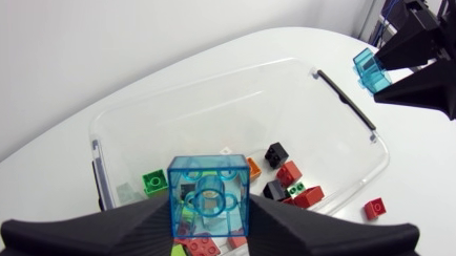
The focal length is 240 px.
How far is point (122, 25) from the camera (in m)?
0.41
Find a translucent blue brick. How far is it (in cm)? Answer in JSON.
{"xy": [209, 197], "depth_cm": 8.6}
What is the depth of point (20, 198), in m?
0.33
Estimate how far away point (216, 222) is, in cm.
8.6
